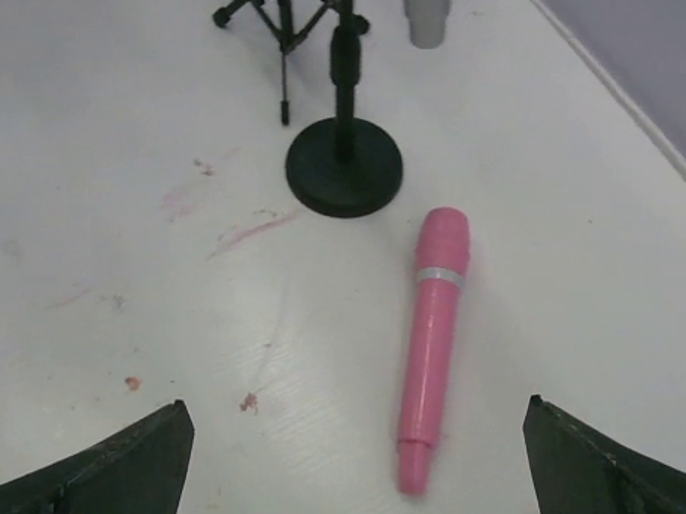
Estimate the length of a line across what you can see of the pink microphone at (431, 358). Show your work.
Real size ≈ 23.4 cm
Endpoints: (418, 495), (447, 208)
Apparent size = √((447 − 418)² + (495 − 208)²) = 288 px
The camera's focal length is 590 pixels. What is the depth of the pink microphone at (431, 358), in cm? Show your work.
Distance from the camera = focal length × real size / apparent size = 590 × 23.4 / 288 = 47.9 cm
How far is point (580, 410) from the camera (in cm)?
47.0
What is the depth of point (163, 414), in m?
0.134
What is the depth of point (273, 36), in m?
0.619
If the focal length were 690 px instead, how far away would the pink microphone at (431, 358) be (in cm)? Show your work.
Distance from the camera = focal length × real size / apparent size = 690 × 23.4 / 288 = 56.1 cm
